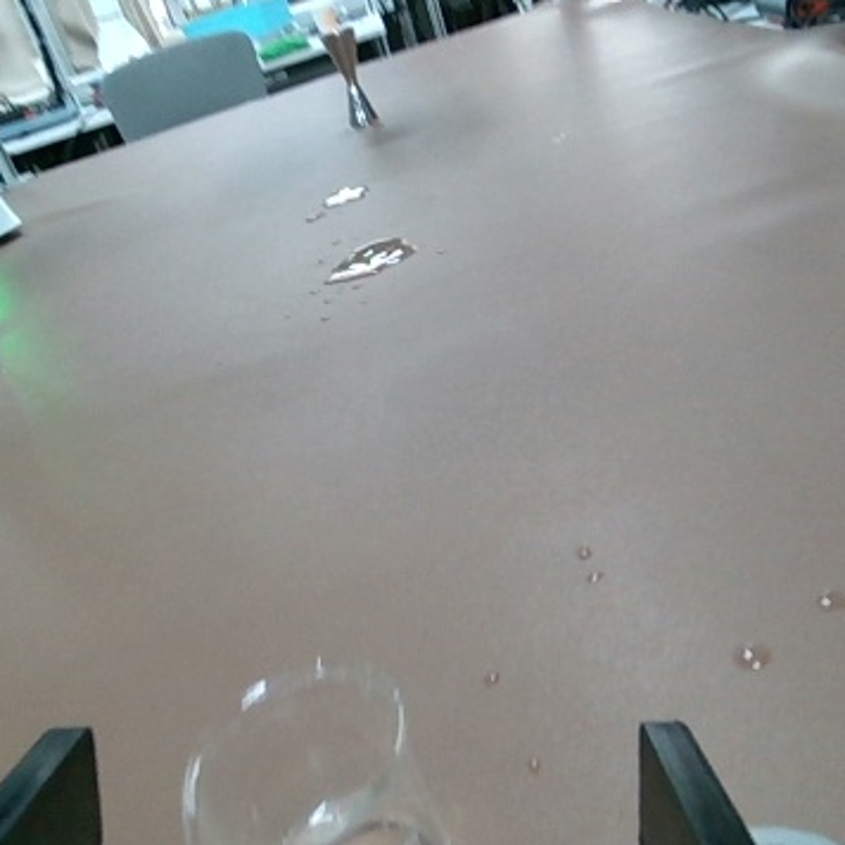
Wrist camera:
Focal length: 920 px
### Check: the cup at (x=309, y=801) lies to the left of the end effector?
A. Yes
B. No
A. Yes

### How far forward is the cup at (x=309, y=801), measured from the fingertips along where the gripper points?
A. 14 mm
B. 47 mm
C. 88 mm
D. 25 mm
C. 88 mm

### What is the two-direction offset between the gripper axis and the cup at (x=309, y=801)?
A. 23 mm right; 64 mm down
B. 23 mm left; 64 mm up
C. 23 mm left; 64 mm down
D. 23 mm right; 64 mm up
C. 23 mm left; 64 mm down

